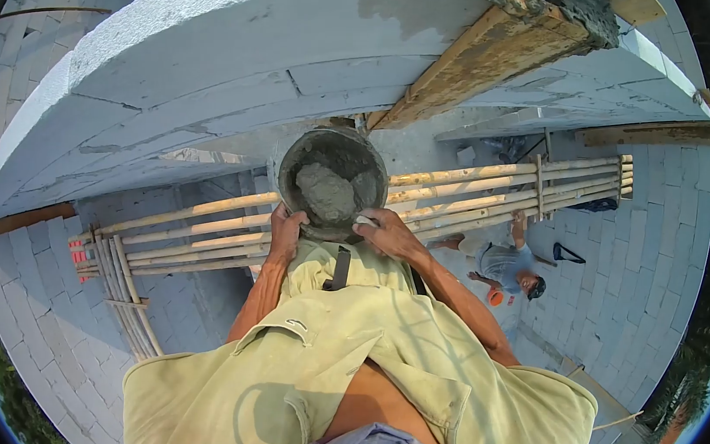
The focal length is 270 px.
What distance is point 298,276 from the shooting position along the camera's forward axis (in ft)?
1.601

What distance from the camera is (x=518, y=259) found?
179.6cm

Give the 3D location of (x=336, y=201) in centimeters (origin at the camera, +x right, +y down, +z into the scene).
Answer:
(-3.8, -4.2, 55.5)

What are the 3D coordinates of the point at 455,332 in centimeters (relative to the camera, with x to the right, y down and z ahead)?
(12.9, 14.4, 30.8)

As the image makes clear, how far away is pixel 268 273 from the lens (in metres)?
0.489

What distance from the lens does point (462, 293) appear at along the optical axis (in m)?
0.438

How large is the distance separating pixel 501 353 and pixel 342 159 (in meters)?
0.560

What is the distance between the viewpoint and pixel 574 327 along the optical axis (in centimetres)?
223.0

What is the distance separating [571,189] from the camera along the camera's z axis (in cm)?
152.2

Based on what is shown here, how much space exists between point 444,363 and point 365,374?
0.080 m

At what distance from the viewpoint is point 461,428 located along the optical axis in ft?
0.531

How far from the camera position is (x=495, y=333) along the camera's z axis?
386 millimetres

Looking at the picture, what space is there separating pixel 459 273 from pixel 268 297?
8.985 ft

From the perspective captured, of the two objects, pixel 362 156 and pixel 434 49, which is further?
pixel 362 156

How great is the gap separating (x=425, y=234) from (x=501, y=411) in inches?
53.47

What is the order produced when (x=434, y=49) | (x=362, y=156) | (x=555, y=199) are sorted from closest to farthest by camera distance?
(x=434, y=49)
(x=362, y=156)
(x=555, y=199)

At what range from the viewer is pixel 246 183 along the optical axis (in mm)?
3339

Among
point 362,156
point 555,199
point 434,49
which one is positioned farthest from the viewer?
point 555,199

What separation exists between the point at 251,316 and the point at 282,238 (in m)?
0.167

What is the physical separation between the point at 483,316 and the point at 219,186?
351.6 centimetres

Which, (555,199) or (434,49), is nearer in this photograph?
(434,49)

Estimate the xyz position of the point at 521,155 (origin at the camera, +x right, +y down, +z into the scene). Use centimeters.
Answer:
(212.8, -82.7, 285.8)
